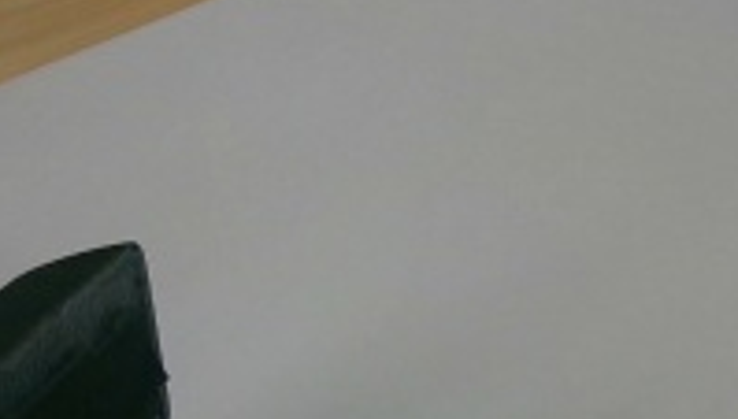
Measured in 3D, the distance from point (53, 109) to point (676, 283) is 272 mm.
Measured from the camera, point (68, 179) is 344 mm away.
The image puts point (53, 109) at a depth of 372 mm.
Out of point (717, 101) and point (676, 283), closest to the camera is point (676, 283).
